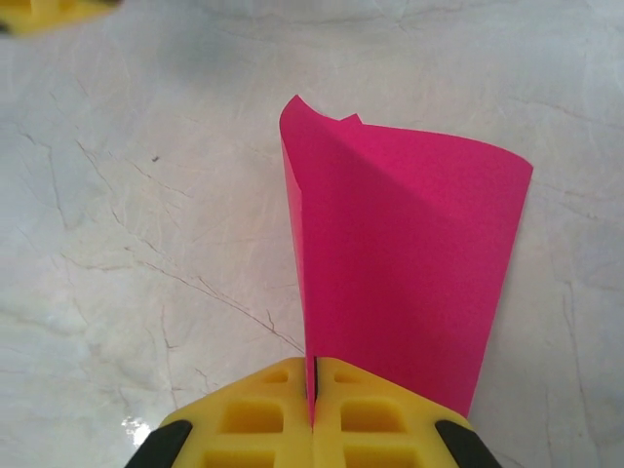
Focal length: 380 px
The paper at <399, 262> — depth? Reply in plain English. The estimated depth of the paper at <399, 262> from the camera is 125 millimeters.
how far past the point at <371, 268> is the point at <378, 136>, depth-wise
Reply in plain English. The camera's distance to the point at <378, 136> is greater than its distance to the point at <371, 268> by 23 millimeters.
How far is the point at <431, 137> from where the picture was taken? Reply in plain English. In camera coordinates, the point at <431, 137> has a depth of 144 millimeters.
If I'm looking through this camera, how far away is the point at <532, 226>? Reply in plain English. The point at <532, 226> sits 122 millimeters from the camera.
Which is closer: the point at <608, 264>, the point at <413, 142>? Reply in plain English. The point at <608, 264> and the point at <413, 142> differ in depth, and the closer of them is the point at <608, 264>.
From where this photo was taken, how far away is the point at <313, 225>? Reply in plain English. The point at <313, 225> lies at roughly 139 millimeters from the camera.
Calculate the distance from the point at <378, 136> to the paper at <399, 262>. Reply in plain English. The segment joining the point at <378, 136> and the paper at <399, 262> has a length of 54 millimeters.
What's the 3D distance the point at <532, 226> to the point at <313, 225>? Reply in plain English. As the crow flies, the point at <532, 226> to the point at <313, 225> is 72 millimeters.
